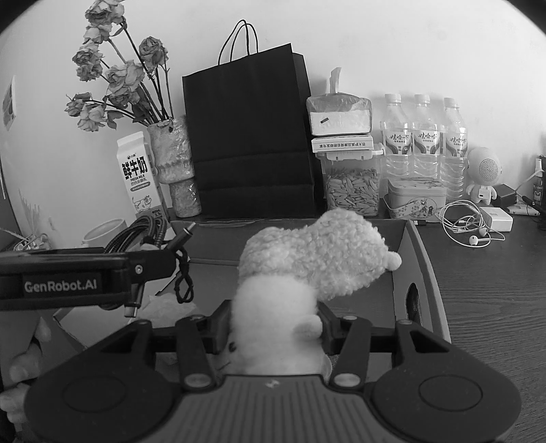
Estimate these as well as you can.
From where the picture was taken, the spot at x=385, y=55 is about 36 centimeters away.
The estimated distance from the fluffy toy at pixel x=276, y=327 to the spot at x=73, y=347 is 22 centimeters.
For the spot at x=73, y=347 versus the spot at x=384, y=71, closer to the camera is the spot at x=73, y=347.
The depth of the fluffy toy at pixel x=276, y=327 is 11 centimeters.
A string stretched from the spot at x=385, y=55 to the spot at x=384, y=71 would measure 4 centimeters.
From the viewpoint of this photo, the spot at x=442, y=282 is 25 centimeters away.
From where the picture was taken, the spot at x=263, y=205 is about 50 centimeters away.
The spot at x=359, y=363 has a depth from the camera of 6 centimeters.
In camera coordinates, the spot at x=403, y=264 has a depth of 24 centimeters.
